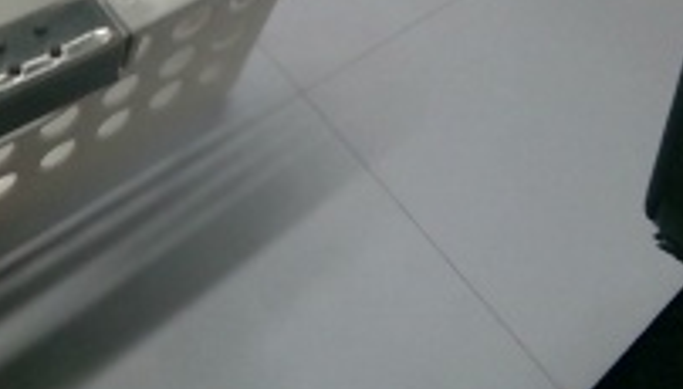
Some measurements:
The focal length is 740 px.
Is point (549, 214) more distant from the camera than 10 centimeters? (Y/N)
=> Y
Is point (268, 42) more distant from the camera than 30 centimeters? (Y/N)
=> N
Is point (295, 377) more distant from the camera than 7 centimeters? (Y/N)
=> Y
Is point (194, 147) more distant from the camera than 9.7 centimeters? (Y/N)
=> Y
